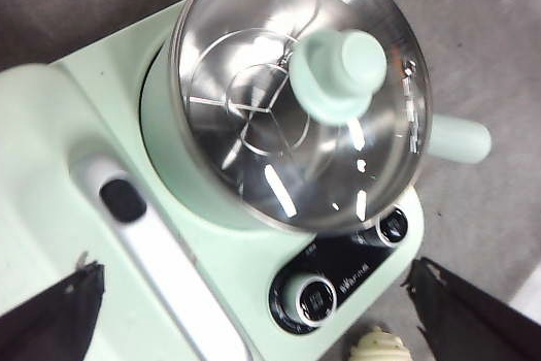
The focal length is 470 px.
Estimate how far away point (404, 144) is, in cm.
27.8
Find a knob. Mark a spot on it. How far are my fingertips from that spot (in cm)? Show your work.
Where the fingertips would meet: pixel (262, 274), depth ≈ 12.3 cm
Knob: pixel (309, 295), depth ≈ 31.1 cm
Forward = object depth - fingertip depth = 31.1 - 12.3 = 18.8 cm
Right of the fingertips ≈ 3.2 cm
Down from the fingertips ≈ 5.9 cm
Distance = sqrt(forward^2 + right^2 + down^2) = sqrt(18.8^2 + 3.2^2 + 5.9^2) = 20.0 cm
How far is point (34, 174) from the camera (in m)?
0.242
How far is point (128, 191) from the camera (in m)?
0.221
